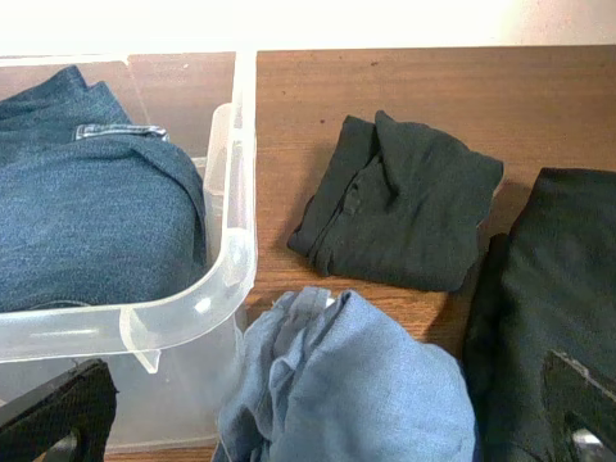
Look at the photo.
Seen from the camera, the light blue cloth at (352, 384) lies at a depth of 171 mm.
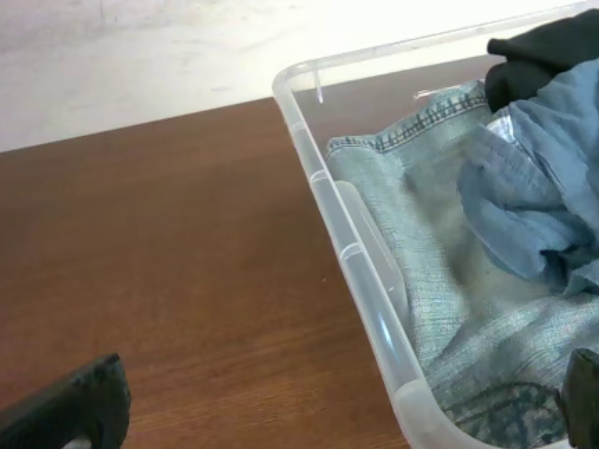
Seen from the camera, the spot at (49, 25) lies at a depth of 544 mm.
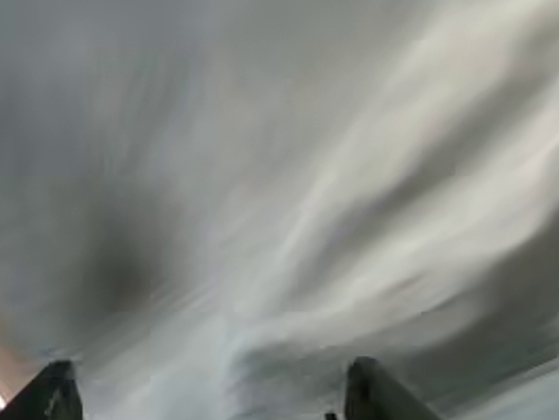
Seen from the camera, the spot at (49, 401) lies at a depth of 81 mm.
